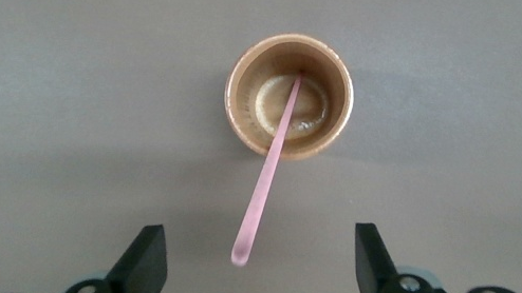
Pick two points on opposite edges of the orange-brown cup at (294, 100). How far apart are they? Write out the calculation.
Actual size ≈ 7.8 cm
Edges: (236, 66), (341, 128)
Size in the image = sqrt((341 - 236)^2 + (128 - 66)^2) = 122 px
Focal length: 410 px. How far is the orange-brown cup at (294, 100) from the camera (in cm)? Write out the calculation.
Distance = focal length * actual size / size in the image = 410 * 7.8 / 122 = 26.2 cm
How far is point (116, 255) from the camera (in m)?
0.38
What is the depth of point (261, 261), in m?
0.37
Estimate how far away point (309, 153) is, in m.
0.25
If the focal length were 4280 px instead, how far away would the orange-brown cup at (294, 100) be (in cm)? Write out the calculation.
Distance = focal length * actual size / size in the image = 4280 * 7.8 / 122 = 273.6 cm
